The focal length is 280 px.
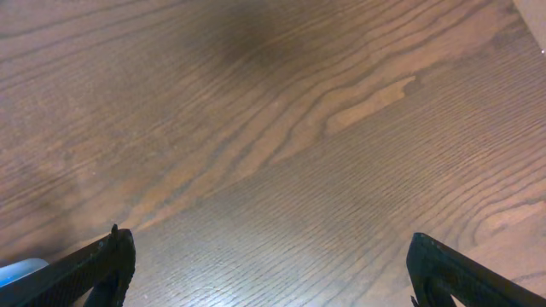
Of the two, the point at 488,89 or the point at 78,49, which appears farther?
the point at 488,89

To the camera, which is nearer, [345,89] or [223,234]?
[223,234]

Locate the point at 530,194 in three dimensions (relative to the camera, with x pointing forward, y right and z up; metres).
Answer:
(0.313, 0.296, -0.049)

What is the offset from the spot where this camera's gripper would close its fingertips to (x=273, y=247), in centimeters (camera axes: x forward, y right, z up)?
(19.3, 0.3, -6.5)

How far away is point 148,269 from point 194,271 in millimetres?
47

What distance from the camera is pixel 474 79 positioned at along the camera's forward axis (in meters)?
0.32

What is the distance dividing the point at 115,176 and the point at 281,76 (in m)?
0.20

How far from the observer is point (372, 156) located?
0.997 feet

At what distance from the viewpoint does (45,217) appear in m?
0.27

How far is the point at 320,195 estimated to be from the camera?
29.6 cm

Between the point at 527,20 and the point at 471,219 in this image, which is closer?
the point at 471,219

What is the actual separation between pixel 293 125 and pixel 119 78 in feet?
0.63

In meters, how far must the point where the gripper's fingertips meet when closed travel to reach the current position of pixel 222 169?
0.20

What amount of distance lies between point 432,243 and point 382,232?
0.23 metres

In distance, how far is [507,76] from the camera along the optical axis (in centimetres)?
32.3

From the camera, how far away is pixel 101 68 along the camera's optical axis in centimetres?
29.0

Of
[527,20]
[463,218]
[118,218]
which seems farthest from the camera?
[527,20]

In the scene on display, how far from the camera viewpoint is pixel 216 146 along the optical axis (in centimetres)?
29.3

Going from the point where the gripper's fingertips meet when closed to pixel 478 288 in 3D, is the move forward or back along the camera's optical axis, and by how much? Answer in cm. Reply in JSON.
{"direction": "back", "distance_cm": 3.0}

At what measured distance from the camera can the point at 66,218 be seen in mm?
276

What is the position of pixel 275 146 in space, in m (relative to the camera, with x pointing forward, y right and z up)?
(0.297, 0.006, 0.006)

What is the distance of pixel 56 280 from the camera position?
62 mm

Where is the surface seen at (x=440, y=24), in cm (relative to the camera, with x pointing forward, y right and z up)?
(32.3, 20.1, 15.1)

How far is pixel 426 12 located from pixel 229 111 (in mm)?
259

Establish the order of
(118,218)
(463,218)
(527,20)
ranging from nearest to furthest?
(118,218) < (463,218) < (527,20)

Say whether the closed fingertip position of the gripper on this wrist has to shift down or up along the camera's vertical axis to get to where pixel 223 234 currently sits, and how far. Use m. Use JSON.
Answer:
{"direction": "down", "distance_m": 0.050}

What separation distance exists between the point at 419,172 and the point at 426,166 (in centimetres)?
1.1
